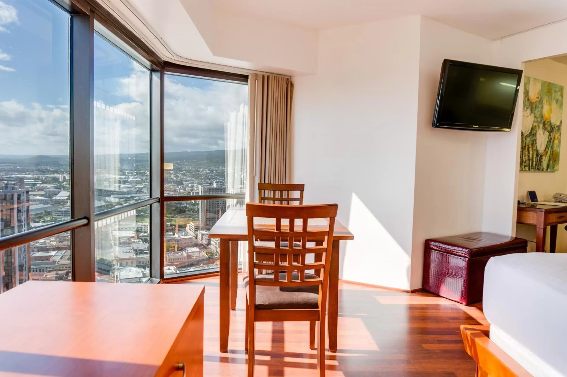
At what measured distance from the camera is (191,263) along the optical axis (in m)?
3.68

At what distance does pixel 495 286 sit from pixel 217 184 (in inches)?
115

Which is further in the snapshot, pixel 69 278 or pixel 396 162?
pixel 396 162

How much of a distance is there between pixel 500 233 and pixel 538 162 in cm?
117

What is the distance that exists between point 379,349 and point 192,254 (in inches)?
87.2

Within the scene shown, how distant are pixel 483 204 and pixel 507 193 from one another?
265 millimetres

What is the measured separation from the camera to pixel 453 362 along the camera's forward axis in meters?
2.11

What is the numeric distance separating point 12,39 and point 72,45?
0.50 m

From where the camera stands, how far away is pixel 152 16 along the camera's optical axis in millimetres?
2367

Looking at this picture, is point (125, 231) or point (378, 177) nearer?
point (125, 231)

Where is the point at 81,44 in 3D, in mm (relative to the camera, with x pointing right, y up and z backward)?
(-1215, 864, -2018)

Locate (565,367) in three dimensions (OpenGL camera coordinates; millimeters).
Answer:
(861, -546, -1022)

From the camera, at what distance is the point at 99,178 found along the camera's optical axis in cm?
235

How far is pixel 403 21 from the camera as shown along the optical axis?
3.28 m

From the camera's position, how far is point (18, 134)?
159 centimetres

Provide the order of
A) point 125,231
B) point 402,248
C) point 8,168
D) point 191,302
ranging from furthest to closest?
point 402,248
point 125,231
point 8,168
point 191,302

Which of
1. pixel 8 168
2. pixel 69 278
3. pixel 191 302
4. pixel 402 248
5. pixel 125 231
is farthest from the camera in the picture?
pixel 402 248

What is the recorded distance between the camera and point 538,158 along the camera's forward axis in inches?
162

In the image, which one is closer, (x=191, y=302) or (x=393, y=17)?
(x=191, y=302)

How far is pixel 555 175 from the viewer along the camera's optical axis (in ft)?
14.4

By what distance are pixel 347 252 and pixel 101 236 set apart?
7.82ft

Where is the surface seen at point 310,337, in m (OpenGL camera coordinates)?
(0.18, -0.99, -2.22)

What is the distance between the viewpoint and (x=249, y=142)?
147 inches
